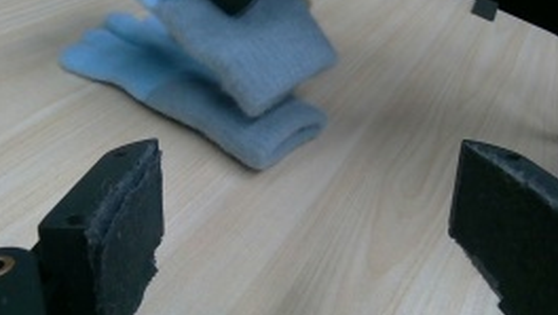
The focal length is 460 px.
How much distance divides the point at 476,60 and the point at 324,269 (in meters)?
0.24

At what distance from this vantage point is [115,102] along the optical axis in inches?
8.66

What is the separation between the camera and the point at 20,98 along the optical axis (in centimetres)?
20.7

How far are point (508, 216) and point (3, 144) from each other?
0.19 m

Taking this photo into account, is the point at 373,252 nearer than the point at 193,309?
No

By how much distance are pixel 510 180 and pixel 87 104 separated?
18.9 cm

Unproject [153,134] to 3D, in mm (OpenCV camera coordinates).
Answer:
(-58, -11, 211)

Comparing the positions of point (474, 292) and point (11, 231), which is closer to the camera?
point (11, 231)

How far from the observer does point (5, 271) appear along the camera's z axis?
64mm

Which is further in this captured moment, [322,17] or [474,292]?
[322,17]

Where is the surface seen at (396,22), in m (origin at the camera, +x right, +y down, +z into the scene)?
(0.092, -0.106, 0.358)

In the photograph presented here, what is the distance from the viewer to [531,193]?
7.9cm

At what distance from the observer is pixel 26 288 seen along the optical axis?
0.199 ft

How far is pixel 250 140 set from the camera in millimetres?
199

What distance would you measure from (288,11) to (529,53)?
0.870 feet

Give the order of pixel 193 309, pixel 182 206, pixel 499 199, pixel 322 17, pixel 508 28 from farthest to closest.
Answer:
pixel 508 28
pixel 322 17
pixel 182 206
pixel 193 309
pixel 499 199

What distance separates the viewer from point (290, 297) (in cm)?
17.0

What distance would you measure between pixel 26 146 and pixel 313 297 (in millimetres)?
132

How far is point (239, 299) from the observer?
0.17 metres

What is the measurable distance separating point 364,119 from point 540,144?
0.12m

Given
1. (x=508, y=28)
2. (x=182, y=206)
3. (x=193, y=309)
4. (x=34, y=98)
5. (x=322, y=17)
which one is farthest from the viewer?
(x=508, y=28)

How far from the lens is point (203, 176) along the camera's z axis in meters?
0.20

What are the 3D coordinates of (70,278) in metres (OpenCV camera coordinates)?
(-0.031, 0.018, 0.069)
